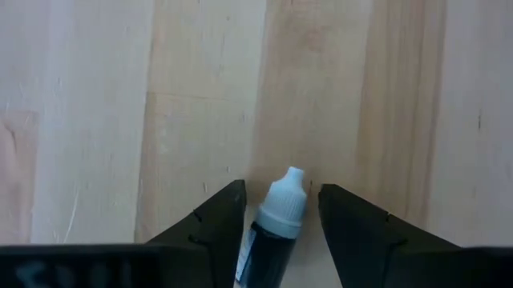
> Compute the x-y correction (tool frame, no approach) needed to point the gripper at the small dark bottle at pixel [273, 233]. Give it in cm. Roughly is fine.
left 0, down 1
> How far would my fingertips travel in a straight line to get to the white cap at pixel [282, 207]? Give it in cm. Roughly is fine. Just the number.
1
> At what distance from the camera does the small dark bottle at pixel [273, 233] appear? Give it in cm. Roughly is fine. Just the number.
10
